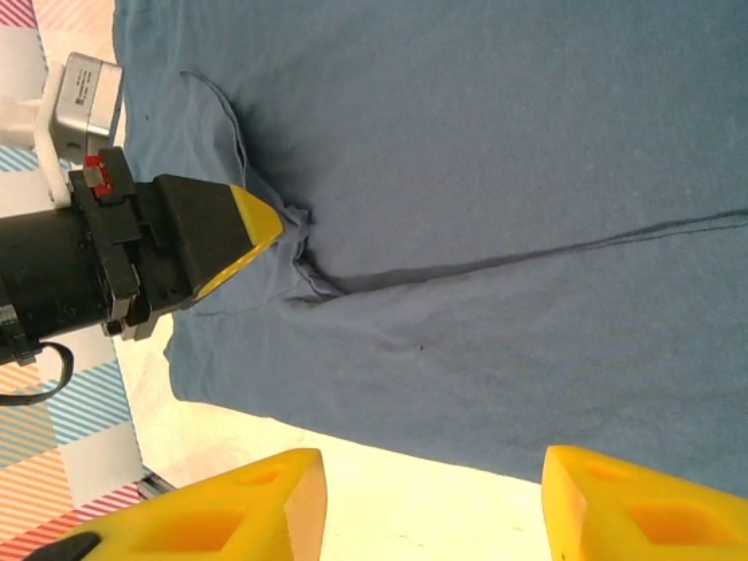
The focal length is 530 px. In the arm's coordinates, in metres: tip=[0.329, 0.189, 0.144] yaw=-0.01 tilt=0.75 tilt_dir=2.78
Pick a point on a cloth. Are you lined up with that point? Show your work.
Cloth: at (571, 173)
Going straight down, the gripper lands at: (674, 309)
Gap right in the picture ≈ -0.042 m
Gap up in the picture ≈ 0.049 m
Picture right, in the arm's axes = (cos(yaw), sin(yaw)) = (cos(-0.01), sin(-0.01)) = (1.000, -0.010)
Picture up, in the arm's axes = (-sin(yaw), cos(yaw)) = (0.010, 1.000)
Move = gap right × picture right + gap up × picture up = -0.042 × (1.000, -0.010) + 0.049 × (0.010, 1.000) = (-0.042, 0.049) m
Target = tip + move = (0.329, 0.189) + (-0.042, 0.049) = (0.287, 0.238) m
Distance to move = √((-0.042)² + 0.049²) = 0.065 m
Lined up (within 0.02 m)? 0.065 ≥ 0.02, so no
